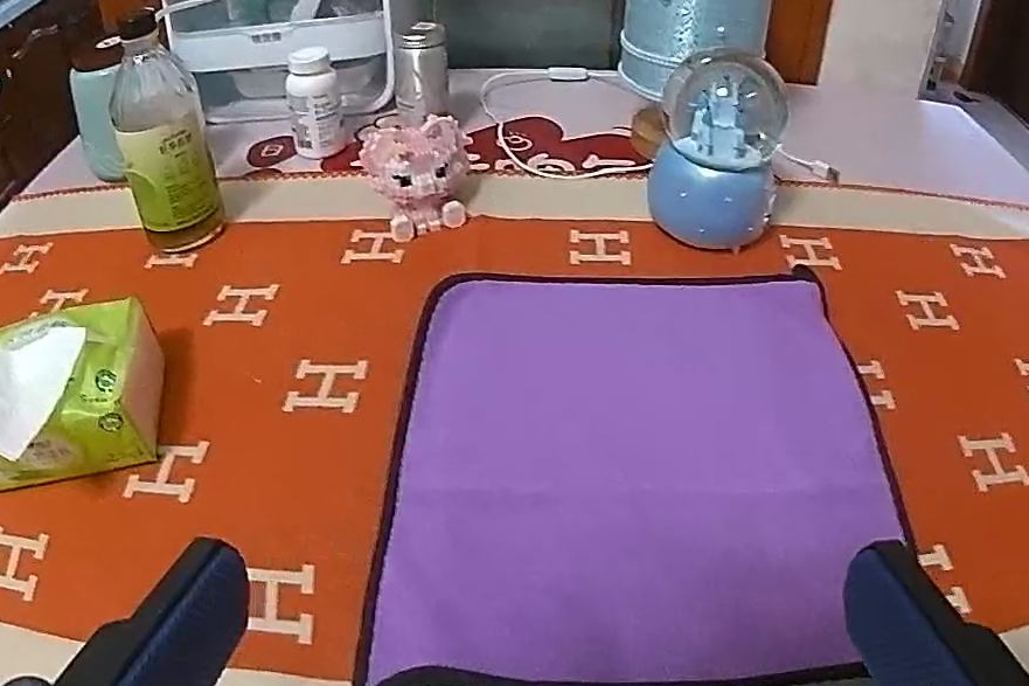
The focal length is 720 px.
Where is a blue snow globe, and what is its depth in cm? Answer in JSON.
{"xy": [728, 108], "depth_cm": 49.7}
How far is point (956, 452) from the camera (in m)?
0.41
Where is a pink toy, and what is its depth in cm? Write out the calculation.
Position in the image: (416, 165)
Edges: (410, 125), (421, 233)
Size in the image = √((421 − 410)² + (233 − 125)²) = 109 px
Real size ≈ 8.6 cm
Distance from the camera = focal length × real size / size in the image = 720 × 8.6 / 109 = 56.8 cm
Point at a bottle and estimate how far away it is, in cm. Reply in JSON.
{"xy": [157, 112], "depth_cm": 45.8}
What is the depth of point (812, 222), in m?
0.59
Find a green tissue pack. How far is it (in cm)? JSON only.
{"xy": [105, 424], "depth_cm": 34.7}
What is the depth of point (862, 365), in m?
0.46
